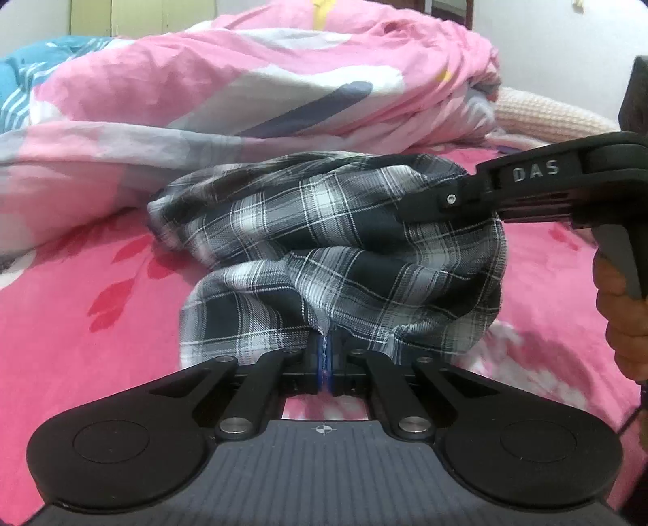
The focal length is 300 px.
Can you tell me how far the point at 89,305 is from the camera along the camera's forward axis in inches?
9.39

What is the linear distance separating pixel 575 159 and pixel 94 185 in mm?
446

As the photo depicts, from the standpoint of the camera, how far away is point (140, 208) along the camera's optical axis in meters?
0.38

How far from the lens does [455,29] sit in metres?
0.59

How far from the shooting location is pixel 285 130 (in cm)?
35.6

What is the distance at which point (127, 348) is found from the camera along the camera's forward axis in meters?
0.21

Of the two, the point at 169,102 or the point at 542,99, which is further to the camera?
the point at 542,99

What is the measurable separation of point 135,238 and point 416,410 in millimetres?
383

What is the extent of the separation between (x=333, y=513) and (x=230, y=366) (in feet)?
0.21

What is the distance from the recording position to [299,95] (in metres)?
0.32

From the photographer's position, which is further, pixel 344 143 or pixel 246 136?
pixel 344 143

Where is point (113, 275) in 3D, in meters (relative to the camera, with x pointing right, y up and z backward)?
(-0.235, -0.010, -0.277)

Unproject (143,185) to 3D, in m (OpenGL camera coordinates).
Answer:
(-0.231, 0.103, -0.327)

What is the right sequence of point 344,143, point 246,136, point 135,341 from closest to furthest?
point 135,341 → point 246,136 → point 344,143

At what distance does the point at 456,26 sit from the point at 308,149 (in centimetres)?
70.8

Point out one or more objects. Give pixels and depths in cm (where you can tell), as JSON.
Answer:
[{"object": "crumpled plaid shirt", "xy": [344, 259]}, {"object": "heaped quilt", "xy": [242, 81], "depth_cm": 29.0}, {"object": "pink bed", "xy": [101, 307], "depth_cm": 23.8}]

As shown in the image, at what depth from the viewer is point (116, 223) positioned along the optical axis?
1.177 ft

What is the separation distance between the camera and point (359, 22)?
1.469 ft
